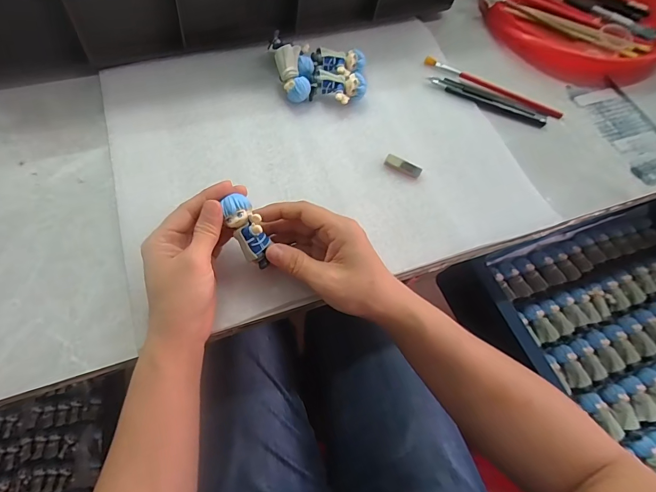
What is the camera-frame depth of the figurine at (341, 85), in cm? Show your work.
Edge pixels: (310, 85), (365, 89)
Actual size across the line of sight ≈ 6.1 cm
Apparent size = √((365 − 310)² + (89 − 85)²) = 55 px
Focal length ≈ 390 px
Distance from the camera = focal length × actual size / apparent size = 390 × 6.1 / 55 = 43.3 cm
